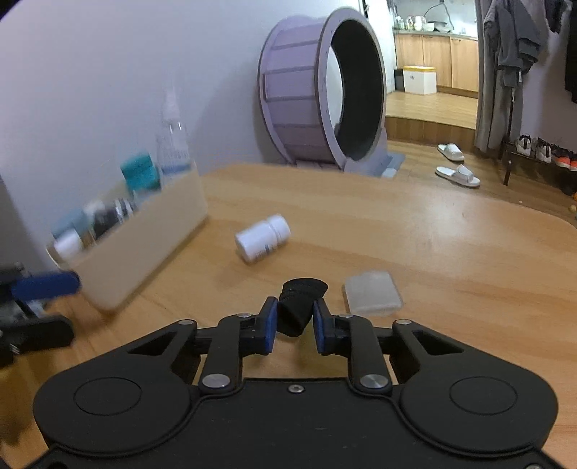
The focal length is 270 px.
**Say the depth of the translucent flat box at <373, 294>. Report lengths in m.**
around 0.186 m

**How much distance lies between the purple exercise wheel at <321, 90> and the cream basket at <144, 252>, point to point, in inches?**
around 32.7 in

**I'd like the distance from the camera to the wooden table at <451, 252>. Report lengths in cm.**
around 21.0 cm

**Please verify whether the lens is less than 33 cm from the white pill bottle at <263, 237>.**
yes

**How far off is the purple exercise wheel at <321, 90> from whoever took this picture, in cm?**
around 82.8 cm

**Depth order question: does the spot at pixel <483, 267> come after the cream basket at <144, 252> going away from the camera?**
no

